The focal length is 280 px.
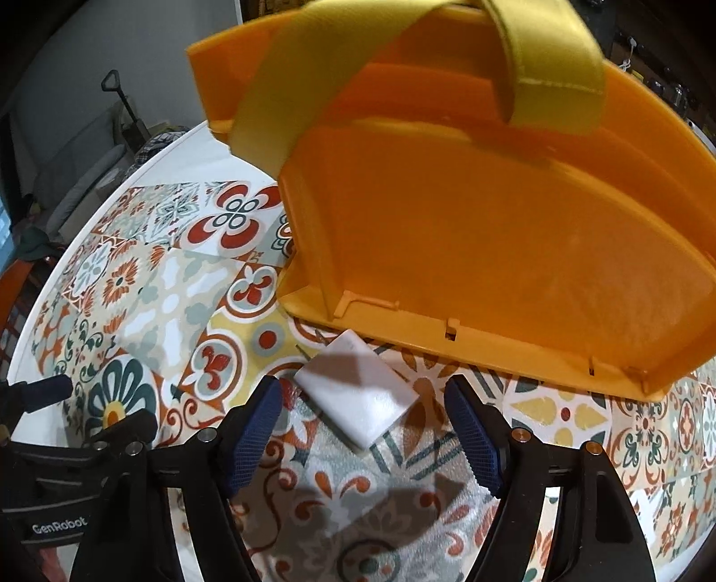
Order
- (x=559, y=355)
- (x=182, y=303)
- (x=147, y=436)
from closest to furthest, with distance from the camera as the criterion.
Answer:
(x=147, y=436) → (x=559, y=355) → (x=182, y=303)

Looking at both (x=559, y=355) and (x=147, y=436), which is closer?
(x=147, y=436)

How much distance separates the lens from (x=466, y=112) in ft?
0.143

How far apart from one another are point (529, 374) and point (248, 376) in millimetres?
151

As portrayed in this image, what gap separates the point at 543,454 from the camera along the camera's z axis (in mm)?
62

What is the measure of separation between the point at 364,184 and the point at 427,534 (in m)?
0.148

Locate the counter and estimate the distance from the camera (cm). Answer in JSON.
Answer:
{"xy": [215, 155], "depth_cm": 29.8}

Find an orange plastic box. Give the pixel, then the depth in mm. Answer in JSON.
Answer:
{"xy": [492, 233], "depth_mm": 75}

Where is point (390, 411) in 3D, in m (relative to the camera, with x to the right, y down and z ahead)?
(0.012, 0.043, 0.110)

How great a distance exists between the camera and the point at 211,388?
13.7 cm

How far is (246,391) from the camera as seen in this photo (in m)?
0.137

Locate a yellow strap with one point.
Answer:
(551, 67)

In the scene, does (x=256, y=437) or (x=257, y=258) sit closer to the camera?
(x=256, y=437)

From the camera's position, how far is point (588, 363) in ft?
0.390

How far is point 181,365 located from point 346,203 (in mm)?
143

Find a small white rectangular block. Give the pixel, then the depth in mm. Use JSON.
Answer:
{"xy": [363, 394], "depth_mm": 114}

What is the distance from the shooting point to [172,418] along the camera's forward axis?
0.127 metres

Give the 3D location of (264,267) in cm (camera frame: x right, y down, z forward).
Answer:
(-6.7, -2.8, 18.2)

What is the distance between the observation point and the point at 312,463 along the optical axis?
118 mm

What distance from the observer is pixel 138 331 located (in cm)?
15.8

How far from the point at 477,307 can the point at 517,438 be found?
0.208 ft
